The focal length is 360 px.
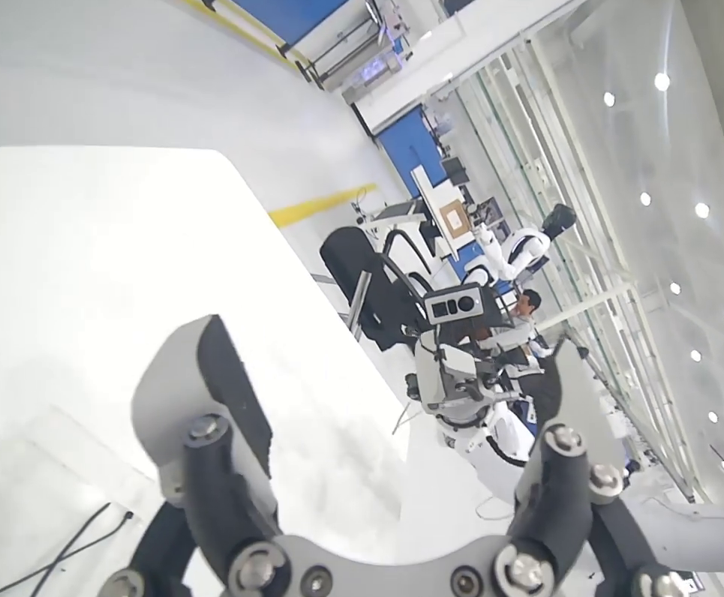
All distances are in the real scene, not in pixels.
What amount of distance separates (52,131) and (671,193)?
573.6 centimetres

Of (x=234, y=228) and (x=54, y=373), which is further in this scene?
(x=234, y=228)

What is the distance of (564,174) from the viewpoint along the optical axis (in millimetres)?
5110

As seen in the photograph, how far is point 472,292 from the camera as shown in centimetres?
37.9

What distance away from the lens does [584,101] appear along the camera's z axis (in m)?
4.649

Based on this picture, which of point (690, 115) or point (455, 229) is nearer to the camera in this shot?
point (455, 229)

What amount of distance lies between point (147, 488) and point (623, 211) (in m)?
6.277

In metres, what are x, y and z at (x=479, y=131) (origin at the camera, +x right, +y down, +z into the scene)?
(1.752, -2.503, 5.440)

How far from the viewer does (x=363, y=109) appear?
15.990ft

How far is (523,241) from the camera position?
8.129 ft

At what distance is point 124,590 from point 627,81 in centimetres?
568.0

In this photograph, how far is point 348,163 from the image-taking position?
13.459ft

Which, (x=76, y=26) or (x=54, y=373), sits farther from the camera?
(x=76, y=26)

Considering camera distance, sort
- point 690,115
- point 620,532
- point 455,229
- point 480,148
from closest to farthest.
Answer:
point 620,532 < point 455,229 < point 690,115 < point 480,148

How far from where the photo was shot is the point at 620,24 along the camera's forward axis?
3.754 m

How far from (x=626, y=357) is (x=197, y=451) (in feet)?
21.935

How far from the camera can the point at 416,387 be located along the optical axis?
12.73 inches

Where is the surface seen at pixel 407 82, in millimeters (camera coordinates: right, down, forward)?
(551, -2654, 4554)

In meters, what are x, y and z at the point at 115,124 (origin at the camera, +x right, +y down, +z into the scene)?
(-0.927, -0.655, 1.437)

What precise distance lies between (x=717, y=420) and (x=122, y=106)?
7561 millimetres

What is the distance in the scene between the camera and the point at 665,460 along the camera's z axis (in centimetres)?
480.6

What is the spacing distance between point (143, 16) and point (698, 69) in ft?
15.435

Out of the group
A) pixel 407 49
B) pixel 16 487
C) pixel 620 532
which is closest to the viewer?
pixel 620 532
